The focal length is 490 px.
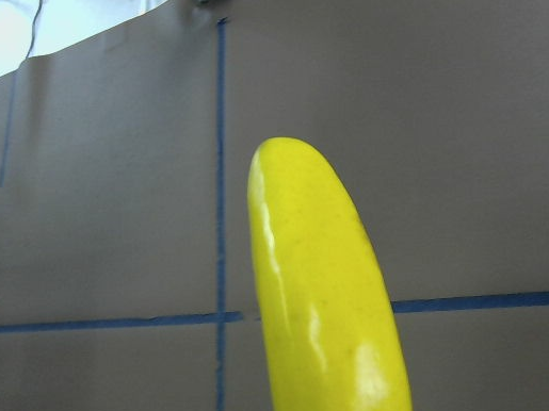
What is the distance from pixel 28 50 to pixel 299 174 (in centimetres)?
101.6

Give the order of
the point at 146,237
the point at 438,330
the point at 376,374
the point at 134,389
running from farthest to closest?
the point at 146,237 > the point at 134,389 > the point at 438,330 > the point at 376,374

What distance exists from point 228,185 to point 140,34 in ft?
0.897

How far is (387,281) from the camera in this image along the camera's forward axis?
1.344 ft

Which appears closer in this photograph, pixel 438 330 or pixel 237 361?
pixel 438 330

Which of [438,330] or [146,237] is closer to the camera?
[438,330]

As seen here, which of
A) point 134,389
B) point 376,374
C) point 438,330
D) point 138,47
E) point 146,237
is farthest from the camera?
point 138,47

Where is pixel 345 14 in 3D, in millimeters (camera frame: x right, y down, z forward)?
(72, -192, 498)

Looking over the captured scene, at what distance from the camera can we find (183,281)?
521 mm

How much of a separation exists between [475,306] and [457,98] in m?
0.176

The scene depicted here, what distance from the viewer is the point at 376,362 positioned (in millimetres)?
112

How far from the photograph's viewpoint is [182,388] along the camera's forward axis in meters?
0.488

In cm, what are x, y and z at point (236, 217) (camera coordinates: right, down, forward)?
(-3.9, 1.3, 50.6)

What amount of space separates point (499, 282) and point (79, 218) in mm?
494

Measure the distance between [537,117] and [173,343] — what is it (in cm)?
39.6

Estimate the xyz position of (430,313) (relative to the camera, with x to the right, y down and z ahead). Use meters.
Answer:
(0.124, 0.086, 0.385)

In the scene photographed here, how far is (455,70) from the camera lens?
0.425 metres

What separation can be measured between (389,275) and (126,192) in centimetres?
34.1

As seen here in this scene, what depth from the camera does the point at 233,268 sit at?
492 mm

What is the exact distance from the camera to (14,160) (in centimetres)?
73.4

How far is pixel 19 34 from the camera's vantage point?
1.018 m

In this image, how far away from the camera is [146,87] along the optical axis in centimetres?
62.5

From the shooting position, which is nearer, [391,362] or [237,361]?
[391,362]
